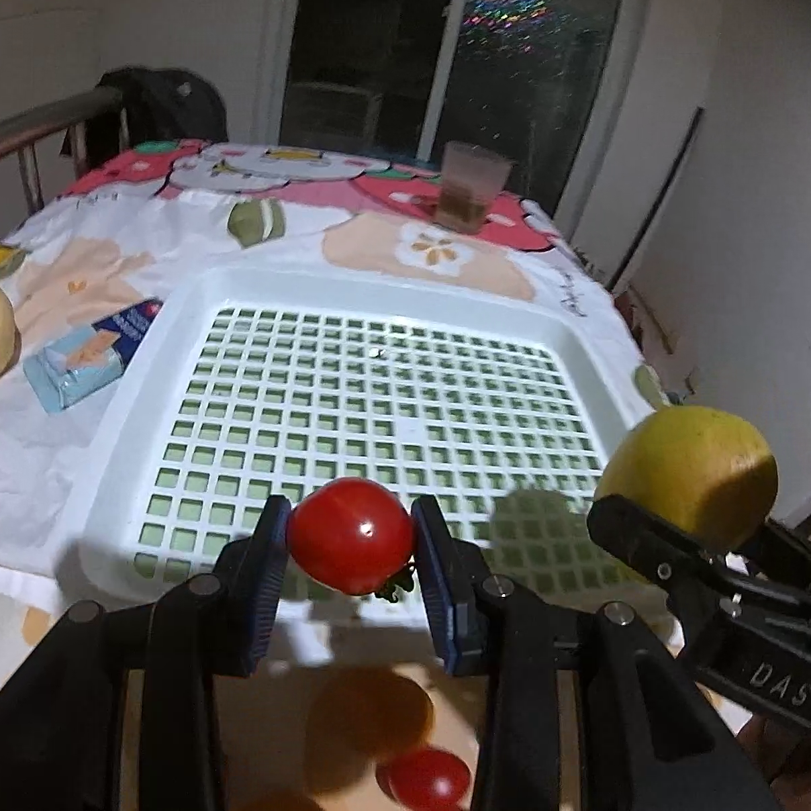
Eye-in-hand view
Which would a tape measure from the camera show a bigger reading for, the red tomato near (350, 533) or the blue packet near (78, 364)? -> the blue packet
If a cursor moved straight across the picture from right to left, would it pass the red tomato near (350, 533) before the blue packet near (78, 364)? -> yes
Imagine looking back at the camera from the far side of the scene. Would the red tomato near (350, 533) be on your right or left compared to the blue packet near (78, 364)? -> left
